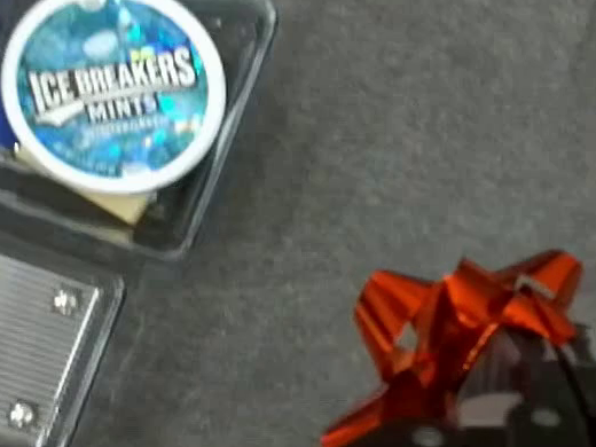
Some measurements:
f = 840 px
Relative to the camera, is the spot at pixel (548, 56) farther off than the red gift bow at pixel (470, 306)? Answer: Yes.
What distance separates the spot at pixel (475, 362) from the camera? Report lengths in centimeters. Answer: About 15.9 cm.
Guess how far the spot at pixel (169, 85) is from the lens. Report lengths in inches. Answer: It's about 12.7 in away.
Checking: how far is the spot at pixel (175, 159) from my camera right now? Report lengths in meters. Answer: That's 0.322 m.
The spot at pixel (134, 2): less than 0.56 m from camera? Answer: Yes.
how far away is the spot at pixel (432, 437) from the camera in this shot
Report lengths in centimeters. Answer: Looks like 11.5 cm.
